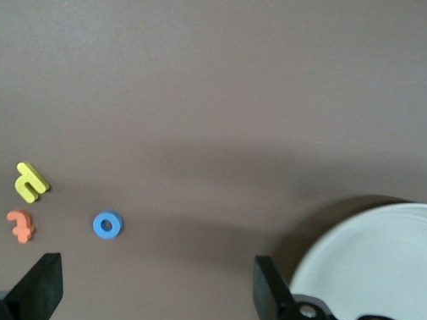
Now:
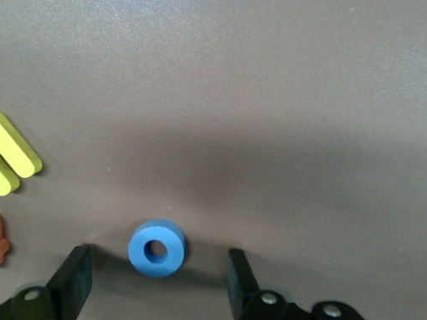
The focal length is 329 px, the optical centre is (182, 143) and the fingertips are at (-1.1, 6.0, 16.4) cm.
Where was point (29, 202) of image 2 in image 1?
[43, 205]
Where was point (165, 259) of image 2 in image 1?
[111, 229]
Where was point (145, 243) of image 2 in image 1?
[100, 222]
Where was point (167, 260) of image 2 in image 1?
[112, 229]
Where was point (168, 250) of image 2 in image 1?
[112, 224]
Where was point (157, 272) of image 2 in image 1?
[108, 236]
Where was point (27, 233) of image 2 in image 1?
[43, 221]
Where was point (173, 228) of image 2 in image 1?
[114, 213]
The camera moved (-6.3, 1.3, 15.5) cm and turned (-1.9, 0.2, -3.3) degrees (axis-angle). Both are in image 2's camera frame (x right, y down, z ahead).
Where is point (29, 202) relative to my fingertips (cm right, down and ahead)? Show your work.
In image 1: (43, 205)
Lens distortion: small
Without the rotation = (43, 205) rotated by (1.9, -0.2, 3.3) degrees = (39, 186)
Shift in y = 186 - 202 = -16 px
Pixels from centre = 186 - 143 = 43 px
Depth = (focal length * move down - pixels from centre * move ahead) / shift = (329 * 1.3 - 43 * 15.5) / (-16) = (427.7 - 666.5) / (-16) = -238.8 / (-16) = 14.9 cm
Right of the camera = (x - centre x) * depth / focal length = (29 - 182) * 14.9 / 329 = -6.9 cm
Down from the camera = (y - centre y) * depth / focal length = (202 - 143) * 14.9 / 329 = 2.7 cm
Offset = (right, down, depth) - fingertips = (-6.9, 2.7, 14.9) - (-1.1, 6.0, 16.4) = (-5.8, -3.3, -1.5) cm
Is that point where the fingertips would close? no
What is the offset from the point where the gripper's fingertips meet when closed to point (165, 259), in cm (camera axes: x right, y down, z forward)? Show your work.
In image 1: (111, 229)
Lens distortion: small
Without the rotation = (111, 229) rotated by (1.9, -0.2, 3.3) degrees = (106, 213)
Shift in x = 106 - 165 = -59 px
Pixels from centre = 106 - 182 = -76 px
Depth = (focal length * move right - pixels from centre * move ahead) / shift = (329 * (-6.3) - (-76) * 15.5) / (-59) = (-2072.7 - (-1178)) / (-59) = -894.7 / (-59) = 15.2 cm
Right of the camera = (x - centre x) * depth / focal length = (165 - 182) * 15.2 / 329 = -0.8 cm
Down from the camera = (y - centre y) * depth / focal length = (259 - 143) * 15.2 / 329 = 5.4 cm
Offset = (right, down, depth) - fingertips = (-0.8, 5.4, 15.2) - (-1.1, 6.0, 16.4) = (0.3, -0.6, -1.2) cm
Is that point where the fingertips would close? yes
